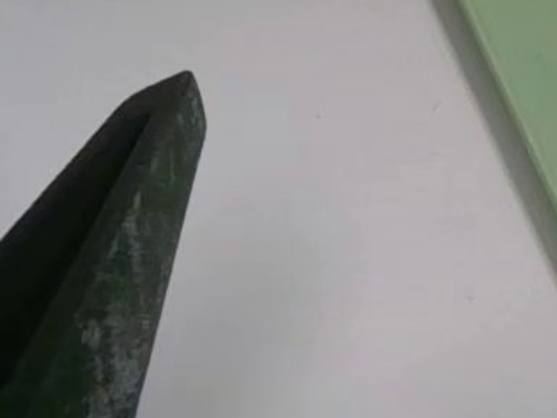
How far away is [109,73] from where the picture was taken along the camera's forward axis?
0.333 m

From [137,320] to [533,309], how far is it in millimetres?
213

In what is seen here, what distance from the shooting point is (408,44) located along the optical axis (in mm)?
321

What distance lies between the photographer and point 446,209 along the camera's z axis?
0.306 meters

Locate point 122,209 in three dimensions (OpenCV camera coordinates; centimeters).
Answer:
(-1.5, 0.0, 10.1)

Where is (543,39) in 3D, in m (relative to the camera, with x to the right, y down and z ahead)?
(0.092, -0.059, 0.312)

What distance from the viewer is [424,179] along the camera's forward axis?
0.309 m

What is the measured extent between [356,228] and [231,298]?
4.5 centimetres

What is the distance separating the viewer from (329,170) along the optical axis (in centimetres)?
31.4

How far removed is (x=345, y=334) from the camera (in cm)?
30.1

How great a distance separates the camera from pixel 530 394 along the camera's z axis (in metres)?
0.288

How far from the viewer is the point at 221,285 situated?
0.311 metres

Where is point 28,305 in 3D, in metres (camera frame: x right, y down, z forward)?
(-0.021, 0.008, 0.090)

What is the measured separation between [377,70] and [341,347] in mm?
94

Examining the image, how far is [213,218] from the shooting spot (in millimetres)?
316

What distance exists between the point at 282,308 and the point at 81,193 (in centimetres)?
20.7

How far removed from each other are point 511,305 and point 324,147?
0.266ft
